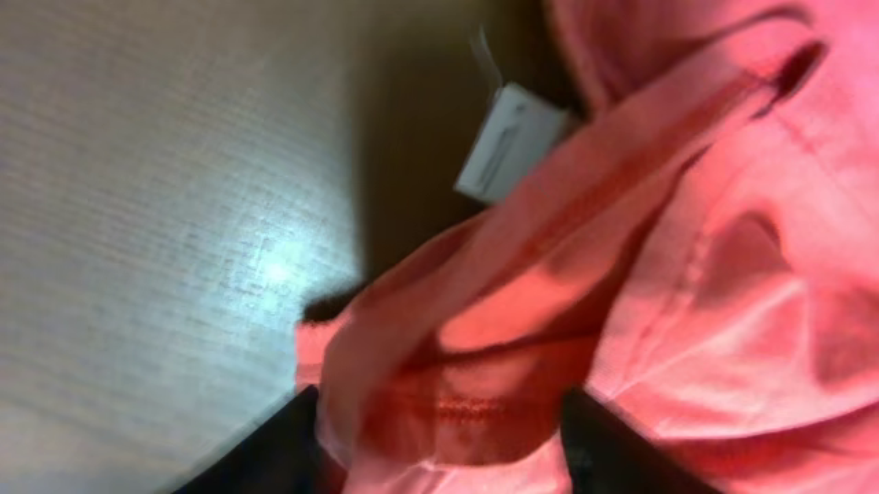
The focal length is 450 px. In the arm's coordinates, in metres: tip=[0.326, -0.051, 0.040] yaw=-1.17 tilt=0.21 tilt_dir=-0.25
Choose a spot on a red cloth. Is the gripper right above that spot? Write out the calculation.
Red cloth: at (661, 281)
Spot straight below the gripper: (429, 361)
Gap right in the picture ≈ 0.060 m
Gap up in the picture ≈ 0.019 m
Picture right, in the arm's axes = (cos(yaw), sin(yaw)) = (cos(-1.17), sin(-1.17)) = (0.390, -0.921)
Picture up, in the arm's axes = (-sin(yaw), cos(yaw)) = (0.921, 0.390)
Move = gap right × picture right + gap up × picture up = 0.060 × (0.390, -0.921) + 0.019 × (0.921, 0.390) = (0.041, -0.048) m
Target = tip + move = (0.326, -0.051) + (0.041, -0.048) = (0.367, -0.099) m
Distance to move = √(0.041² + (-0.048)²) = 0.063 m
Lined up (within 0.02 m)? 0.063 ≥ 0.02, so no
